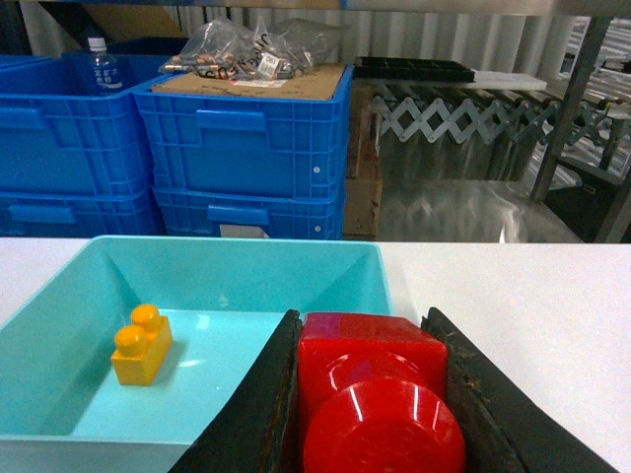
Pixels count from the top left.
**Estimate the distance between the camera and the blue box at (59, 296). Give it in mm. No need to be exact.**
368 millimetres

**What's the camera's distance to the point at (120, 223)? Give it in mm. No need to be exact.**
666 millimetres

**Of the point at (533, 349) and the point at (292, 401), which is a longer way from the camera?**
the point at (533, 349)

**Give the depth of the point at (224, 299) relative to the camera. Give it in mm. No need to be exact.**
465 millimetres

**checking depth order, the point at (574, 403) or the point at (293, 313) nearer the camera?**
the point at (293, 313)

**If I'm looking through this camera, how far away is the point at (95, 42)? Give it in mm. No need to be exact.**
833 millimetres

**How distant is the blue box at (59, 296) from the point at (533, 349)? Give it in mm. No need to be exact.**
499 millimetres

